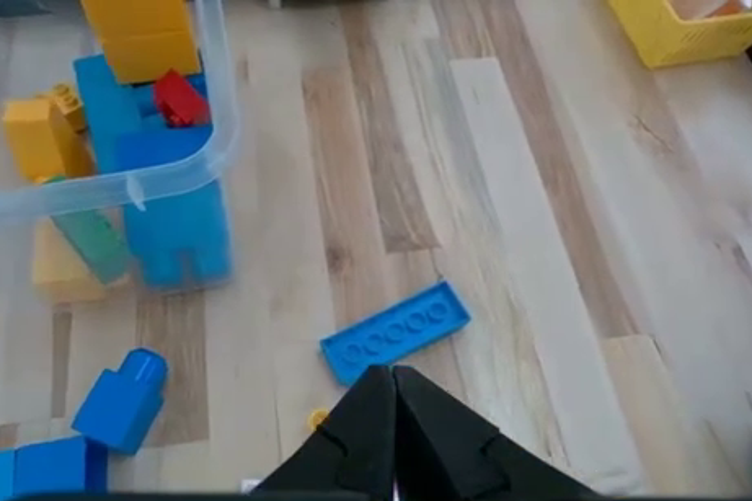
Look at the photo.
Grasp planning: width of the small blue plastic building block at (428, 317), in centimetres? 3.2 centimeters
So how long's the small blue plastic building block at (428, 317), in centimetres? 9.7 centimeters
what depth is the small blue plastic building block at (428, 317) at
In centimetres, please. 35.4 centimeters
